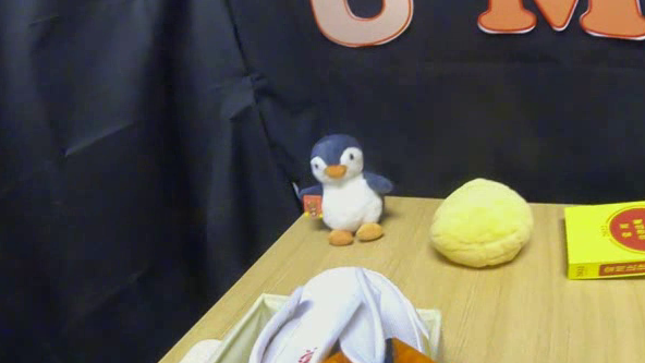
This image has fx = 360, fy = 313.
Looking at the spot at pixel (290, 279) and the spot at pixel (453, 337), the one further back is the spot at pixel (290, 279).
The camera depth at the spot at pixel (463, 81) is 68.0 cm.
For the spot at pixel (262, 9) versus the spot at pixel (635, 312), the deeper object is the spot at pixel (262, 9).
